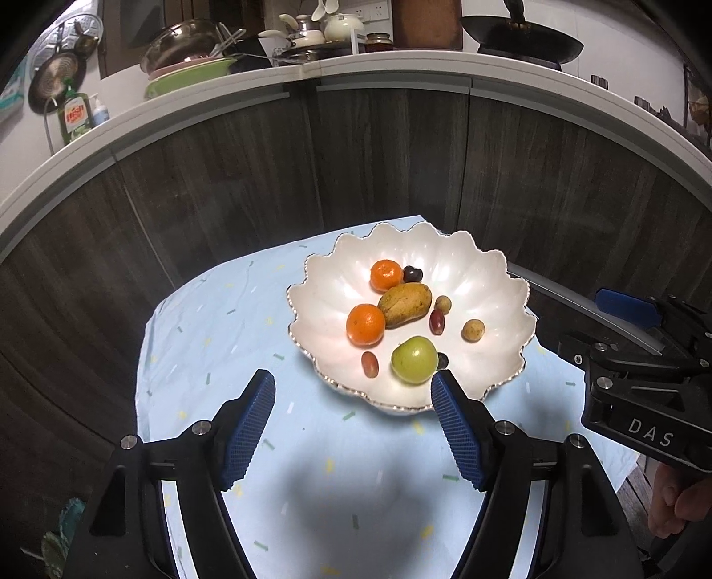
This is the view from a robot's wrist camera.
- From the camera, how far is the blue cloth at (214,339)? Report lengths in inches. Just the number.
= 14
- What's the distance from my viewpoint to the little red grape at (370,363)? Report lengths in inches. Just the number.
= 11
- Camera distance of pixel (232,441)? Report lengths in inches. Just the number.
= 3
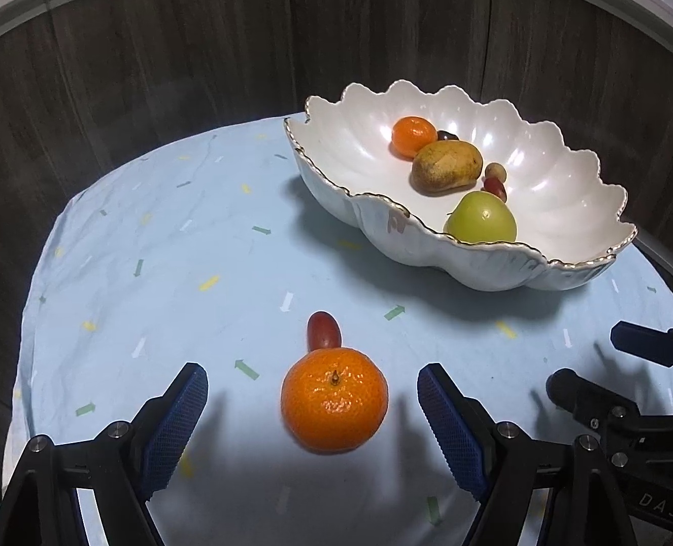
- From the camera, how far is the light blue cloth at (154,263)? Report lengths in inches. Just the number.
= 8
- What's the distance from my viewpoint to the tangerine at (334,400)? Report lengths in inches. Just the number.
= 4
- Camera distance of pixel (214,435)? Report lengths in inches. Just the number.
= 5
